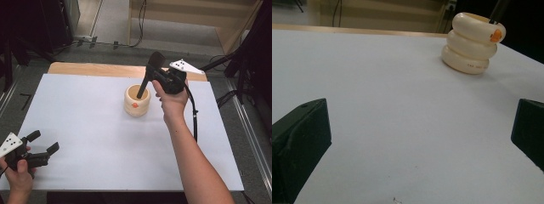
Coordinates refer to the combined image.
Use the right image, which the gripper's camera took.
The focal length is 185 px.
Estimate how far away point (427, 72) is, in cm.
34.0
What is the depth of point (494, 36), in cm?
32.4
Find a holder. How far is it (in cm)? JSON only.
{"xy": [471, 42], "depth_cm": 34.2}
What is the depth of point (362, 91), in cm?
24.8
